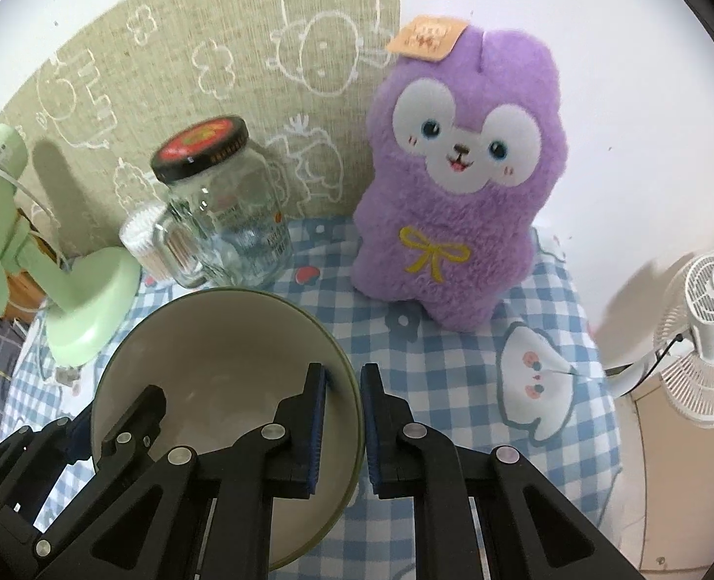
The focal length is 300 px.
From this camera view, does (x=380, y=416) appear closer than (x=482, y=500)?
No

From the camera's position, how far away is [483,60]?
13.5 cm

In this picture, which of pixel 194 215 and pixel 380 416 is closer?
pixel 380 416

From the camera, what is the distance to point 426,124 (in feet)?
0.491

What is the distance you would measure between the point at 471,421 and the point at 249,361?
0.149 meters

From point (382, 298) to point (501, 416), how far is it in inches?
4.97

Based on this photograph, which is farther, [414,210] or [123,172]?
[123,172]

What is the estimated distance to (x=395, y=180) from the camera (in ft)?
0.565

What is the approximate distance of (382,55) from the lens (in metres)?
0.172

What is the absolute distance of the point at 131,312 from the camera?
250 mm

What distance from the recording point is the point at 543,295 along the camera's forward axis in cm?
23.4

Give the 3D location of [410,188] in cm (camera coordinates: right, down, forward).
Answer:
(3.1, -5.9, 16.7)

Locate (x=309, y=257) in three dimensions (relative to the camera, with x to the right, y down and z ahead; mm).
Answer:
(-43, -30, 275)

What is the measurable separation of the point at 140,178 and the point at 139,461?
28.8cm

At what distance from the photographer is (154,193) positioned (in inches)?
10.29

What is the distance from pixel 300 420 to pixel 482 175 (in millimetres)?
149

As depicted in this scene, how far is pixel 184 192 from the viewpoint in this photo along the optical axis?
0.165 metres

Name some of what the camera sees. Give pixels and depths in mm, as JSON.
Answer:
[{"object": "purple toy", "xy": [456, 196], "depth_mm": 156}]
